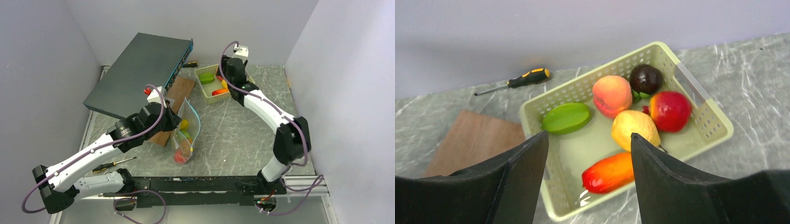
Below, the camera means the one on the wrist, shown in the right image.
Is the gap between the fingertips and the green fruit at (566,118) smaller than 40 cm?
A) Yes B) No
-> A
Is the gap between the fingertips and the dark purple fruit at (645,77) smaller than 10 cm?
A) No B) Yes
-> A
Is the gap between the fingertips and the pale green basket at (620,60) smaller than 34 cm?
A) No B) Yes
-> B
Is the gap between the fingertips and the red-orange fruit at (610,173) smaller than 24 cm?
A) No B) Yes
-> B
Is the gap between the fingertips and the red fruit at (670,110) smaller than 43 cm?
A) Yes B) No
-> A
